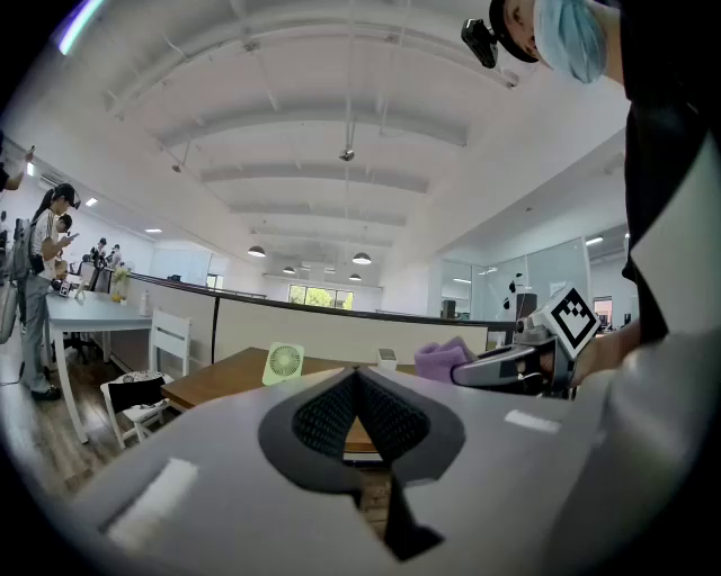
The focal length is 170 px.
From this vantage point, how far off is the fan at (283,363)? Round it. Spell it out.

Fifty-six centimetres

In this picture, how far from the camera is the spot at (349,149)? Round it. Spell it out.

One hundred eighty-seven centimetres

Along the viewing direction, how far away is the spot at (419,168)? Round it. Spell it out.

Two hundred seventy-seven centimetres

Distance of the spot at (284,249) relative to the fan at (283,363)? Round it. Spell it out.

Five hundred seventy-six centimetres

